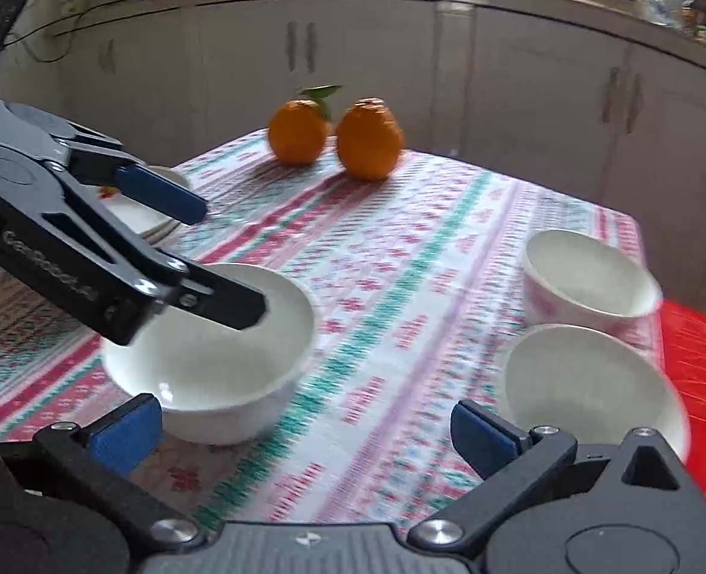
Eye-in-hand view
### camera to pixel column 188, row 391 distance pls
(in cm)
23.7 cm.

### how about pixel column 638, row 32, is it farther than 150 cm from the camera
No.

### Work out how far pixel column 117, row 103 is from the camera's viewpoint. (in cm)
145.0 cm.

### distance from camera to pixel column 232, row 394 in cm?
24.0 cm.

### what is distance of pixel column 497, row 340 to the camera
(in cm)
29.8 cm.

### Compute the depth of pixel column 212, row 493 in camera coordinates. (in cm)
19.3 cm.

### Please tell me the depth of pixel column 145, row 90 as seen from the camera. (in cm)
136.9 cm.

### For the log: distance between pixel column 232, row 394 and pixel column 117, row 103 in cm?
165.3 cm.

